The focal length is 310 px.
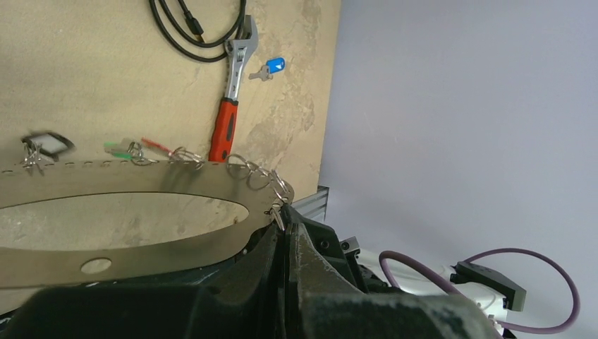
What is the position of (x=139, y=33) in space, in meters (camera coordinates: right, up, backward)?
(-0.169, 0.142, -0.312)

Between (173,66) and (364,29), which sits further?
(364,29)

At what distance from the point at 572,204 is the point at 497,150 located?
0.557ft

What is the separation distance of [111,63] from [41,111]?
0.076 m

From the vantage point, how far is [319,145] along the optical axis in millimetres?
768

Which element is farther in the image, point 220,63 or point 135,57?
point 220,63

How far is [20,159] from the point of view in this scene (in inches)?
9.66

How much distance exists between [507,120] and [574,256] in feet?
0.992

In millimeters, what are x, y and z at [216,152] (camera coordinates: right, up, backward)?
(-121, 26, -429)

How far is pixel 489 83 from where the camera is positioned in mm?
652

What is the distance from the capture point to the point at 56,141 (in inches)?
10.43

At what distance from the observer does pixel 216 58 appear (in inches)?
15.99

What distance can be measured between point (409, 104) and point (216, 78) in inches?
19.33

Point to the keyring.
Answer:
(138,152)

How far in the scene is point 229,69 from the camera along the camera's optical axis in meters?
0.425

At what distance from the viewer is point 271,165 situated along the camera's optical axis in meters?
0.588

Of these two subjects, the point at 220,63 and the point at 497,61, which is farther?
the point at 497,61

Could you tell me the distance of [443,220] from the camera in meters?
0.718
